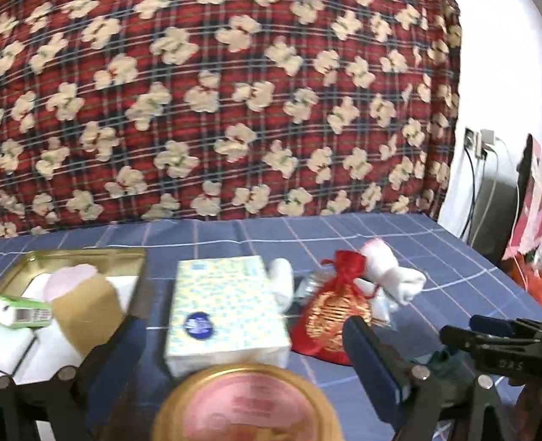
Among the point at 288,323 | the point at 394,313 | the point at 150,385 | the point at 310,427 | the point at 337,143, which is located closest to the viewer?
the point at 310,427

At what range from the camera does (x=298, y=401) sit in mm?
128

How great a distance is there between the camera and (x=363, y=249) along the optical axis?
1.096 feet

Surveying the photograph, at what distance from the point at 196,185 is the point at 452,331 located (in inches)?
17.72

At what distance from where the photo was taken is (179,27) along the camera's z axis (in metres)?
0.33

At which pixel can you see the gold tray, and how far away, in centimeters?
(33, 259), 24.1 centimeters

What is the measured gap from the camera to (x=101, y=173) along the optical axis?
0.39 meters

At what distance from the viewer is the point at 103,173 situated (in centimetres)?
38.8

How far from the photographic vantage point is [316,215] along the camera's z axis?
0.57 metres

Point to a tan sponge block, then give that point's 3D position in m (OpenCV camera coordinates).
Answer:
(88, 313), at (-0.149, 0.074, 0.165)

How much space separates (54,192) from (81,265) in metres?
0.24

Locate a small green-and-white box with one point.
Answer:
(18, 311)

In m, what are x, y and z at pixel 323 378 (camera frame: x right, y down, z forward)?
(0.050, 0.137, 0.196)

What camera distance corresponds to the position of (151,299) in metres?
0.27

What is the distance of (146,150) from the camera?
0.40 metres

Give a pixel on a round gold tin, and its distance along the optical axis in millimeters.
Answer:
[245,428], 108 millimeters

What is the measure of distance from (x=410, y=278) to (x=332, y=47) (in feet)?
1.47

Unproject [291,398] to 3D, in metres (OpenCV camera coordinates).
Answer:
(0.015, 0.106, 0.130)

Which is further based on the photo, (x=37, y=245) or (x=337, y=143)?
(x=337, y=143)

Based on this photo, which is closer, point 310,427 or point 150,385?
point 310,427

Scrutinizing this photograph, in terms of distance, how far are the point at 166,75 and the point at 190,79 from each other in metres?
0.04
